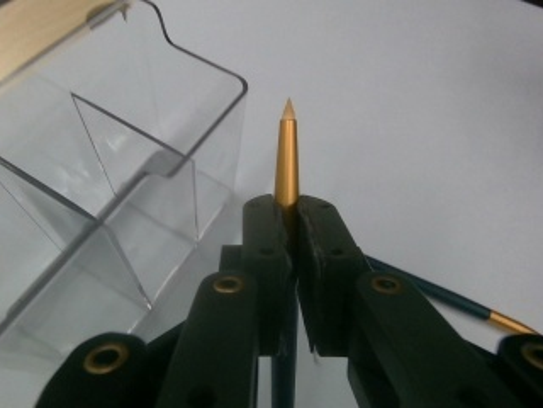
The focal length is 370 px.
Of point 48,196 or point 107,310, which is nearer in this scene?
point 48,196

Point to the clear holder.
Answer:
[172,160]

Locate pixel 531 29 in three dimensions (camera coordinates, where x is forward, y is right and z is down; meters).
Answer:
(0.359, 0.245, -0.164)

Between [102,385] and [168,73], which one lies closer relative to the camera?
[102,385]

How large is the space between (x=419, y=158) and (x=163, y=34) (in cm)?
18.6

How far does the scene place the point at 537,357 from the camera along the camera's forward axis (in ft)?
0.189

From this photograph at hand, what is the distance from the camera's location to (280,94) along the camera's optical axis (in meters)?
0.269

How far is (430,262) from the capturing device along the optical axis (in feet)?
0.721

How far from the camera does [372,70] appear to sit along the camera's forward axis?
29.7cm

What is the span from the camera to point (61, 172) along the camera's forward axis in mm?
154

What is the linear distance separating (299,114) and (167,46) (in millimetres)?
124

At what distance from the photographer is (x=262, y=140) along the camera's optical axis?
24.6cm

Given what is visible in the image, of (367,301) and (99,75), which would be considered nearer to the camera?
(367,301)

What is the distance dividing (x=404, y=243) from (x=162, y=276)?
0.141 meters

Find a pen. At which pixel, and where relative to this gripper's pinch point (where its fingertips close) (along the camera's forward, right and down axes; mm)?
[287,160], offset (-26, 0, -18)

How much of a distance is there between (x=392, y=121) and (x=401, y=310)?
23.4 centimetres

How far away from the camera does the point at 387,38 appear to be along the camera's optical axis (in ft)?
1.053

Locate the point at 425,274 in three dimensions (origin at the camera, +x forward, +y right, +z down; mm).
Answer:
(215, 88, 40)

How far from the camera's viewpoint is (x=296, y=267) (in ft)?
0.298
